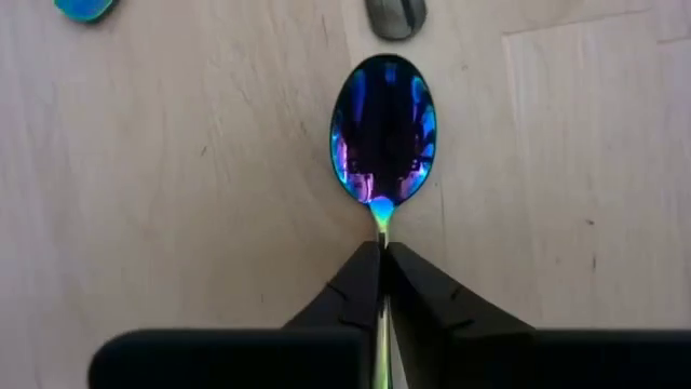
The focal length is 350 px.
Question: How wide is the iridescent spoon near (384, 117), for grasping purposes, in centimeters?
Answer: 2.5

Question: what is distance of the iridescent spoon near (384, 117) to the camera
I need it in centimeters.
Answer: 8.2

